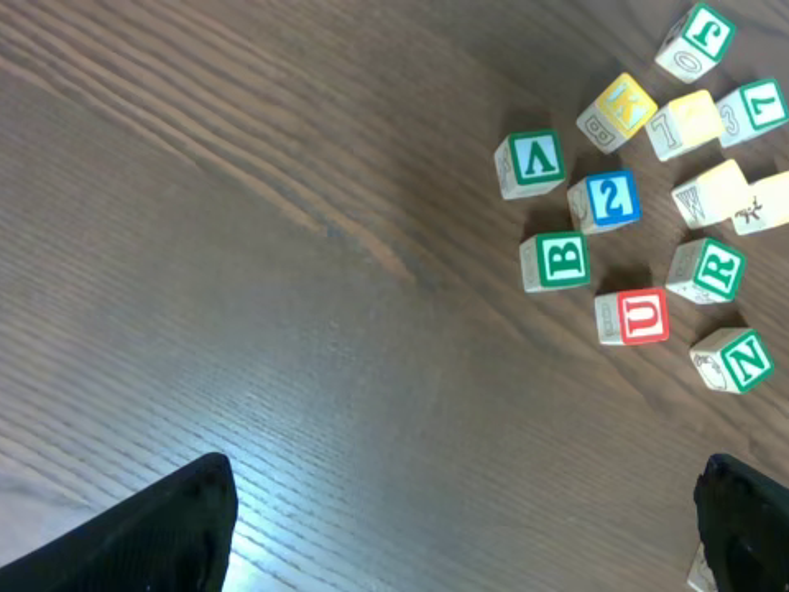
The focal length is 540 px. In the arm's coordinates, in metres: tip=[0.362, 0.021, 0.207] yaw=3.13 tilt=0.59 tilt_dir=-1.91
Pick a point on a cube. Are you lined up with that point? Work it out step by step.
Cube: pixel (530, 158)
Where the gripper would land: (381, 391)
Gap right in the image ≈ 0.076 m
Gap up in the image ≈ 0.131 m
Image right, in the arm's axes = (cos(yaw), sin(yaw)) = (cos(3.13), sin(3.13)) = (-1.000, 0.012)
Image up, in the arm's axes = (-sin(yaw), cos(yaw)) = (-0.012, -1.000)
Move = gap right × image right + gap up × image up = 0.076 × (-1.000, 0.012) + 0.131 × (-0.012, -1.000) = (-0.078, -0.130) m
New position = tip + move = (0.362, 0.021) + (-0.078, -0.130) = (0.284, -0.109) m
Length of the move = √((-0.078)² + (-0.130)²) = 0.152 m
Lined up (within 0.02 m)? 0.152 ≥ 0.02, so no
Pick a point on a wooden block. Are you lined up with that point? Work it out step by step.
Wooden block: pixel (554, 262)
Where the gripper would land: (381, 391)
Gap right in the image ≈ 0.091 m
Gap up in the image ≈ 0.073 m
Image right, in the arm's axes = (cos(yaw), sin(yaw)) = (cos(3.13), sin(3.13)) = (-1.000, 0.012)
Image up, in the arm's axes = (-sin(yaw), cos(yaw)) = (-0.012, -1.000)
Move = gap right × image right + gap up × image up = 0.091 × (-1.000, 0.012) + 0.073 × (-0.012, -1.000) = (-0.092, -0.072) m
New position = tip + move = (0.362, 0.021) + (-0.092, -0.072) = (0.270, -0.051) m
Length of the move = √((-0.092)² + (-0.072)²) = 0.117 m
Lined up (within 0.02 m)? 0.117 ≥ 0.02, so no
